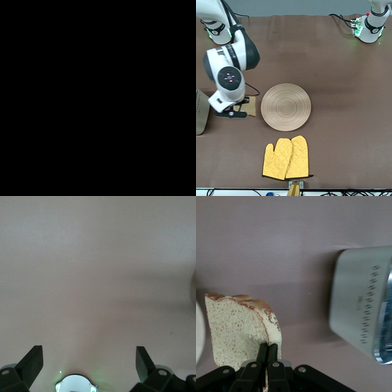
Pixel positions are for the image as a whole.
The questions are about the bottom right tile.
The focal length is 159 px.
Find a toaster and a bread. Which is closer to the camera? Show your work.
Toaster: pixel (363, 314), depth ≈ 33.4 cm
Bread: pixel (237, 327), depth ≈ 17.5 cm
Compare the depths: 17.5 < 33.4
Answer: bread
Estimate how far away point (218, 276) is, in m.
0.357
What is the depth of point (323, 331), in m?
0.477
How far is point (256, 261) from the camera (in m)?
0.373
